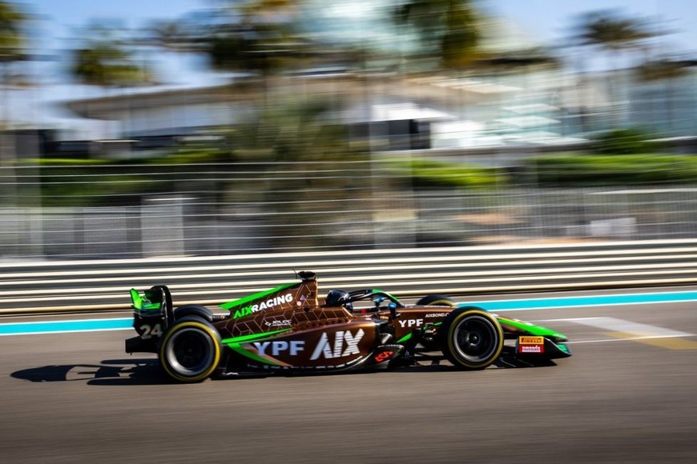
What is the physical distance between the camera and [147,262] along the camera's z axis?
11.3 meters

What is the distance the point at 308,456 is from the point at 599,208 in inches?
362

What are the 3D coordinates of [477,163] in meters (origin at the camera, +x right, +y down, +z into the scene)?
(3.74, -1.99, 23.44)

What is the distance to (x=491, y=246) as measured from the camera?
1214cm

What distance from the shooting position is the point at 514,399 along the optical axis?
5766 millimetres

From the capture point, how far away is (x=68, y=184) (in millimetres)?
11266

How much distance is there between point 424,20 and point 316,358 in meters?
15.0

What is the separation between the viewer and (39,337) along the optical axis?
9328mm

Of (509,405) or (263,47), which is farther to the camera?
(263,47)

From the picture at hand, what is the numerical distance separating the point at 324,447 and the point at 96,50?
3278 cm

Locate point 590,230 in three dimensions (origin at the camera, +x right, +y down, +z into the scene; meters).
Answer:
(3.76, -0.02, 12.55)

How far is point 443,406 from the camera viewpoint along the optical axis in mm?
5625

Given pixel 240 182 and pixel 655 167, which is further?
pixel 655 167

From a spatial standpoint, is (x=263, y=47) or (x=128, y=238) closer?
(x=128, y=238)

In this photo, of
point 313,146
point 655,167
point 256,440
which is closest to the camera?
point 256,440

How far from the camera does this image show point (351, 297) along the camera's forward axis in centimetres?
718

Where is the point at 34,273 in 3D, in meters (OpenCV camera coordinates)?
(-4.32, 0.57, 11.06)

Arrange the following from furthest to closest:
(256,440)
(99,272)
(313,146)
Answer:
(313,146) → (99,272) → (256,440)

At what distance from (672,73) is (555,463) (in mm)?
27287

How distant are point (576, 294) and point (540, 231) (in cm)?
113

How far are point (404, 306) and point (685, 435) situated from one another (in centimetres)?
274

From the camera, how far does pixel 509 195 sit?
40.4 feet

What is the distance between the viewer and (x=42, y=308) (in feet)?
36.3
